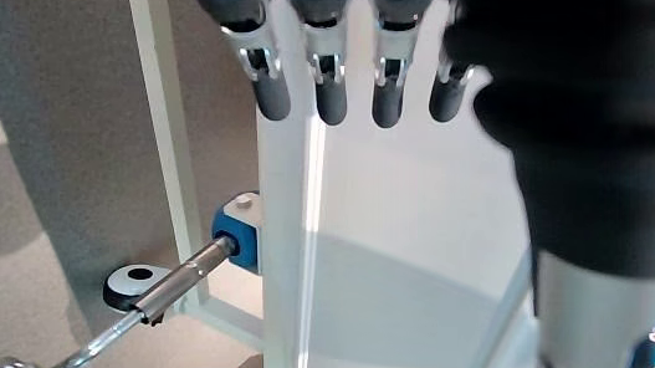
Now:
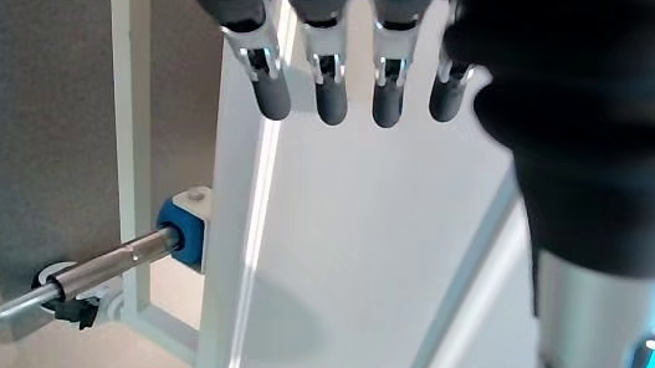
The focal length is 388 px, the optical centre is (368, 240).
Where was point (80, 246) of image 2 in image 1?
[139, 251]
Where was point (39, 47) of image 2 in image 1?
[72, 69]
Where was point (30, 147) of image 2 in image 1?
[80, 165]
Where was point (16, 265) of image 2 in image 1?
[86, 274]
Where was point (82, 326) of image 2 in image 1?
[153, 323]
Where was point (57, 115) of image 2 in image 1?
[99, 131]
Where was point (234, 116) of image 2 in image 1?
[273, 130]
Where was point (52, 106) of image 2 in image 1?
[93, 123]
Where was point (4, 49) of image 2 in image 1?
[41, 76]
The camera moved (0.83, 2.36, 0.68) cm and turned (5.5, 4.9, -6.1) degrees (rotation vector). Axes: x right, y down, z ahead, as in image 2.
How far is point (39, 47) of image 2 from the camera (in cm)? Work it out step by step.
Match in image 1: (72, 69)
Lens distortion: small
With the camera's turn undone = (72, 69) rotated by (-5.5, -4.9, 6.1) degrees = (49, 69)
Disparity in y = 69 - 47 = 22 px
Pixels from centre = 69 - 240 = -171 px
Depth = (focal length × move down - pixels from centre × move ahead) / disparity = (388 × 2.36 - (-171) × 0.68) / 22 = (915.68 - (-116.28)) / 22 = 1031.96 / 22 = 46.9 cm
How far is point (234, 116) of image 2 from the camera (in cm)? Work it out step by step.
Match in image 1: (273, 130)
Lens distortion: small
With the camera's turn undone = (273, 130) rotated by (-5.5, -4.9, 6.1) degrees = (250, 156)
Disparity in y = 156 - 116 = 40 px
Pixels from centre = 156 - 240 = -84 px
Depth = (focal length × move down - pixels from centre × move ahead) / disparity = (388 × 2.36 - (-84) × 0.68) / 40 = (915.68 - (-57.12)) / 40 = 972.8 / 40 = 24.3 cm
